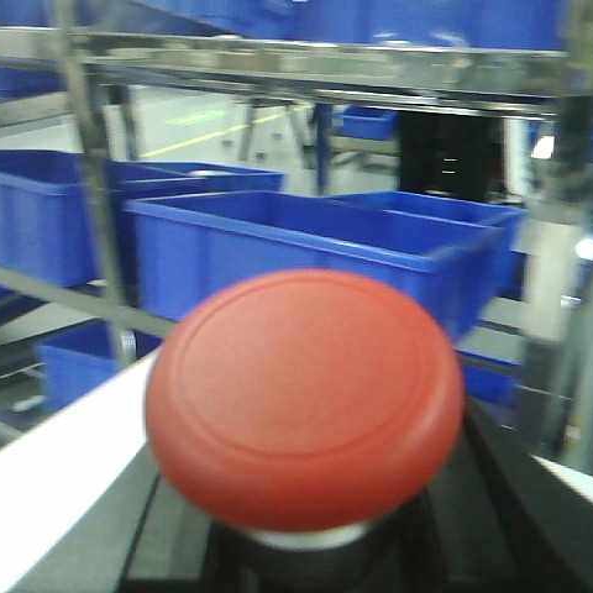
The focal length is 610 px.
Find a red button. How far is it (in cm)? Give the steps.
Position in the image: (305, 395)
Endpoints: (146, 400), (462, 400)
Apparent span = 462 - 146 = 316 px
True span ~ 4.1 cm
Depth = focal length * true span / apparent span = 610 * 4.1 / 316 = 7.9 cm
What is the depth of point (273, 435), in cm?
7.1
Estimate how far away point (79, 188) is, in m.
0.957
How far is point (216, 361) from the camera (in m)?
0.080
